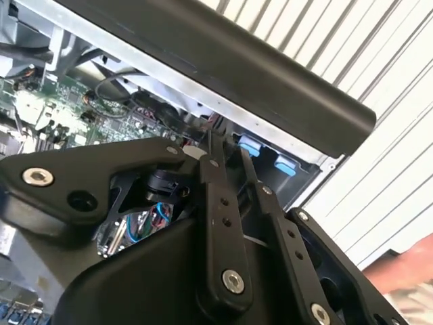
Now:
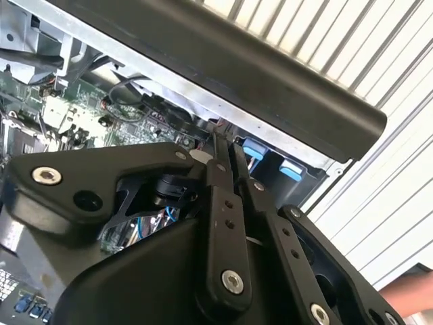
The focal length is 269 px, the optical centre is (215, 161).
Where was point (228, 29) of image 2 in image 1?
[228, 27]
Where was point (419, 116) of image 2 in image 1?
[395, 111]
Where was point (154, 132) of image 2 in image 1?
[140, 128]
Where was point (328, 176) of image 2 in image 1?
[321, 171]
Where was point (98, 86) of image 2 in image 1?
[79, 80]
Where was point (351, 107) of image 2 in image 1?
[345, 106]
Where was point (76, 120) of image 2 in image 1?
[55, 115]
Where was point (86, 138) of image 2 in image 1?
[66, 134]
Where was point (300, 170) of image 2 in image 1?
[293, 166]
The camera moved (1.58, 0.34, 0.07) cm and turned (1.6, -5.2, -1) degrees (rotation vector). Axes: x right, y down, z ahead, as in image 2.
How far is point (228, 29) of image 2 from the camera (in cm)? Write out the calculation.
Match in image 1: (228, 27)
Lens distortion: small
Corrected for the turn = (228, 27) rotated by (-1.6, 5.2, 1) degrees = (255, 36)
Shift in x = 255 - 228 = 27 px
Pixels from centre = 255 - 215 = 40 px
Depth = (focal length * move right - pixels from centre * move ahead) / shift = (269 * 1.58 - 40 * 0.07) / 27 = (425.02 - 2.8) / 27 = 422.22 / 27 = 15.6 cm
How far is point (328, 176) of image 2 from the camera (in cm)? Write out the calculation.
Match in image 1: (321, 171)
Lens distortion: small
Corrected for the turn = (321, 171) rotated by (-1.6, 5.2, 1) degrees = (350, 181)
Shift in x = 350 - 328 = 22 px
Pixels from centre = 350 - 215 = 135 px
Depth = (focal length * move right - pixels from centre * move ahead) / shift = (269 * 1.58 - 135 * 0.07) / 22 = (425.02 - 9.45) / 22 = 415.57 / 22 = 18.9 cm
